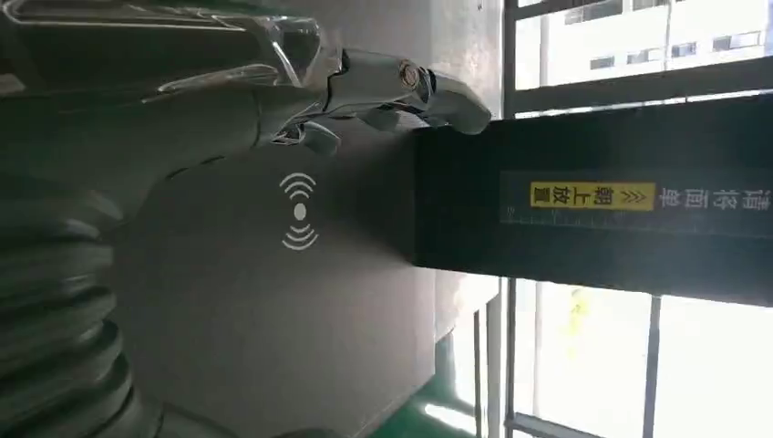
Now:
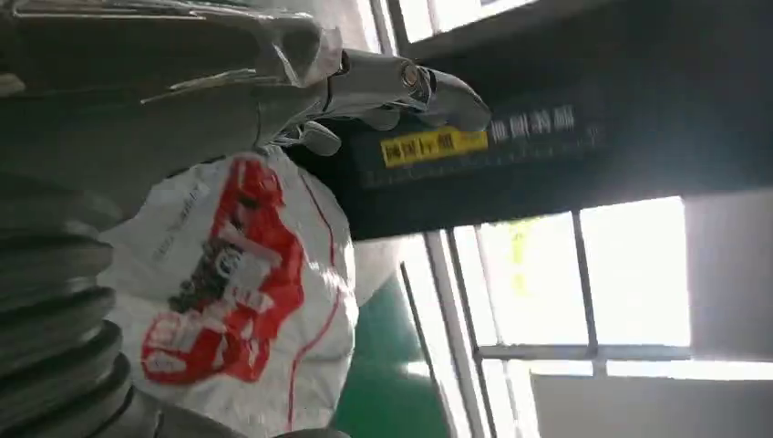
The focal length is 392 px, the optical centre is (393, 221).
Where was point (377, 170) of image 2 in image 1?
[519, 208]
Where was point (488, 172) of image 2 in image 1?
[645, 237]
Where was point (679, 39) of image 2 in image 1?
out of view
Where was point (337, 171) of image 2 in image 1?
[475, 200]
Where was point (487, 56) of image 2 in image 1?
[677, 120]
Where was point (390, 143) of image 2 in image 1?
[541, 185]
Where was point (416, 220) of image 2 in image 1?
[547, 268]
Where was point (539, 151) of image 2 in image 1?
[714, 229]
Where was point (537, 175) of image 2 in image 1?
[705, 254]
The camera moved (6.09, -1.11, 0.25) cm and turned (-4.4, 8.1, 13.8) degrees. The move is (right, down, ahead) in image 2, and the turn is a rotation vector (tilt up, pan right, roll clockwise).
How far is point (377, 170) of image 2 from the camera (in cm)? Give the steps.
Same point in image 1: (519, 208)
Lens distortion: small
Corrected for the turn = (519, 208) rotated by (4.4, -8.1, -13.8) degrees = (451, 156)
Parallax in x = 451 − 377 = 74 px
Pixels from centre = 451 − 393 = 58 px
Depth = (focal length × move right − pixels from centre × move ahead) / parallax = (392 × 6.09 − 58 × 0.25) / 74 = (2387.28 − 14.5) / 74 = 2372.78 / 74 = 32.1 cm
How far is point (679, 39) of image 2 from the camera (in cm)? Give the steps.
Same point in image 1: out of view, so can't triangulate
Depth ≈ 21.7 cm
